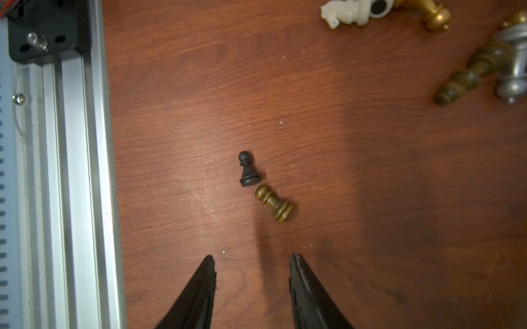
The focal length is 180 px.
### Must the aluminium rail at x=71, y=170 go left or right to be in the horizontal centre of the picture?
right

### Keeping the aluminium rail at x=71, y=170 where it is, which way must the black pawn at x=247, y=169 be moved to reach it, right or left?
left

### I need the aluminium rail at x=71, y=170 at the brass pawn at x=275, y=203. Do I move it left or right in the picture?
right

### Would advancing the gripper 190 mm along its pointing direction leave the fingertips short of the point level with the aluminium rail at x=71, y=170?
no

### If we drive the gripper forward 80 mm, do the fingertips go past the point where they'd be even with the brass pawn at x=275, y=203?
yes

